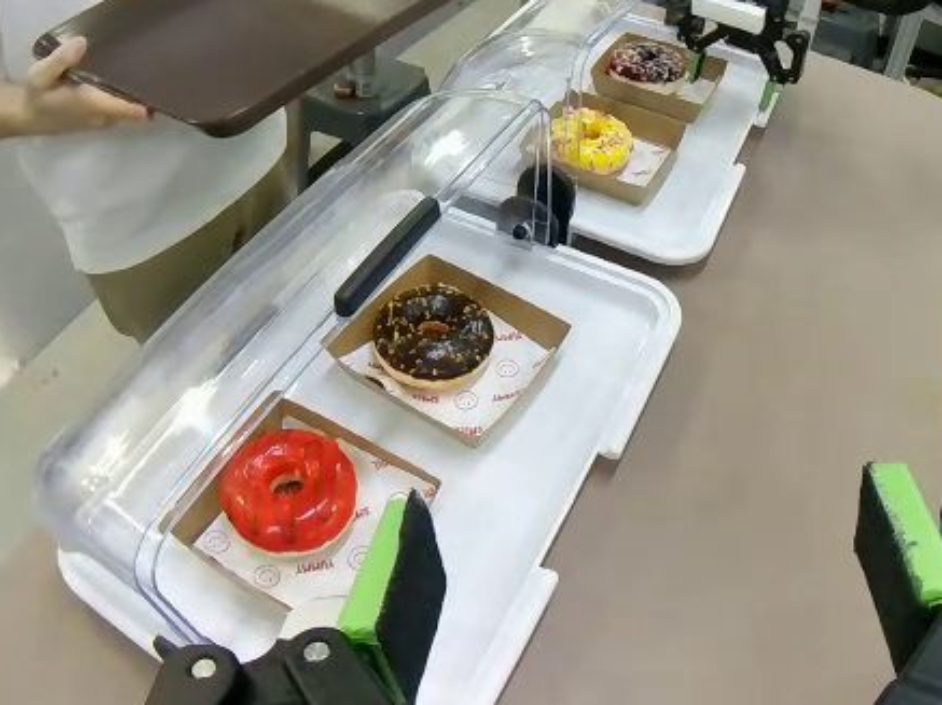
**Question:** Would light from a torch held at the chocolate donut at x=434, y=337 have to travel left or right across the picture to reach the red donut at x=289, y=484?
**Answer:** left

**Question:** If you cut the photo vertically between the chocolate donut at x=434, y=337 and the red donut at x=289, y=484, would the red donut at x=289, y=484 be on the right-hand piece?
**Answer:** no

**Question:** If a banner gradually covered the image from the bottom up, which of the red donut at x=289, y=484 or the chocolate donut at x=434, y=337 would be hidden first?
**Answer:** the red donut

